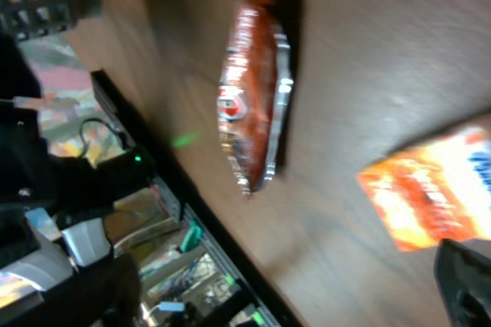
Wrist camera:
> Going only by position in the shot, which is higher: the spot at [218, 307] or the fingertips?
In the shot, the fingertips appear higher than the spot at [218, 307].
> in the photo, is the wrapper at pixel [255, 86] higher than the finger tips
Yes.
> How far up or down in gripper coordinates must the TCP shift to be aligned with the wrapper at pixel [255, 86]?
The gripper should go 28 mm up.
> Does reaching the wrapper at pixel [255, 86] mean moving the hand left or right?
Left, as far as I can tell.
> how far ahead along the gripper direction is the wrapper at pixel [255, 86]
144 mm along the approach axis.
